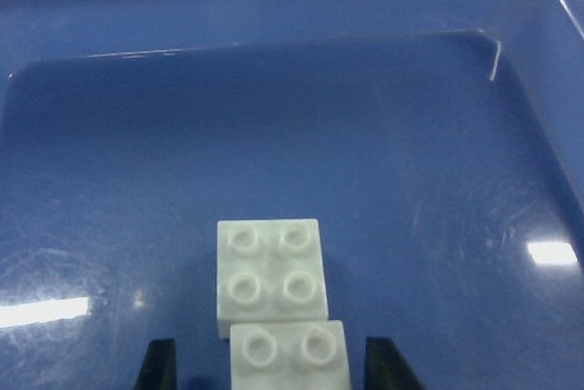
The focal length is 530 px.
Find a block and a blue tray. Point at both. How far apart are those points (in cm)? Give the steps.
Block: pixel (290, 366), depth ≈ 14.1 cm
Blue tray: pixel (395, 96), depth ≈ 21.8 cm
Offset across the image ≈ 9.9 cm
Depth offset = 21.8 − 14.1 = 7.7 cm
Distance = √(offset across the image² + depth offset²) = √(9.9² + 7.7²) = 12.5 cm
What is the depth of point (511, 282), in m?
0.173
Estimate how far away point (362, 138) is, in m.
0.207
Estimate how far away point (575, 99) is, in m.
0.196
